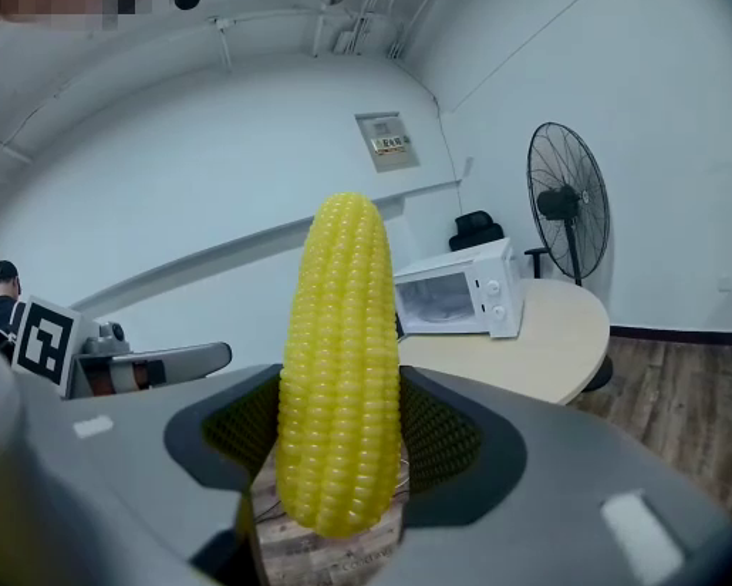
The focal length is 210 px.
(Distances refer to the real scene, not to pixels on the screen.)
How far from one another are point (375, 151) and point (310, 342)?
183.3cm

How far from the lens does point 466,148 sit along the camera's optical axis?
5.274 ft

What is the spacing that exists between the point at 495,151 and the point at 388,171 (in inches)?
36.14

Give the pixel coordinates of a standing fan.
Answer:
[569,201]

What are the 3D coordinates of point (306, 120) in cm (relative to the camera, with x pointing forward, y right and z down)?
(125.9, -42.9, -128.9)

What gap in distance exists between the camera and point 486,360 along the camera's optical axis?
546 millimetres

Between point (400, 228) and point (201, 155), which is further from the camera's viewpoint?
point (400, 228)

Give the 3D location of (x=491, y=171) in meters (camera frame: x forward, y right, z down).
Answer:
(1.526, 1.089, -0.994)

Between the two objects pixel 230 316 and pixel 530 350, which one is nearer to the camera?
pixel 530 350

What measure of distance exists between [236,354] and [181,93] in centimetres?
209.8

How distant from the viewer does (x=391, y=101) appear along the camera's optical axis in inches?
58.13

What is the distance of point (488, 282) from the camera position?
56.8 centimetres

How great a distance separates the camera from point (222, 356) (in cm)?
17.1

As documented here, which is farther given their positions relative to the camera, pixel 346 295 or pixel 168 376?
pixel 168 376

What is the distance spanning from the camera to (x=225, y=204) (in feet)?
3.737

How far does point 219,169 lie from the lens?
109.6 centimetres

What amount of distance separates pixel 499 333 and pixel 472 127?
71.95 inches

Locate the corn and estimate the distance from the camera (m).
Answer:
(341, 364), 0.082 m

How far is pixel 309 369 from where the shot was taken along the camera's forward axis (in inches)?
3.22
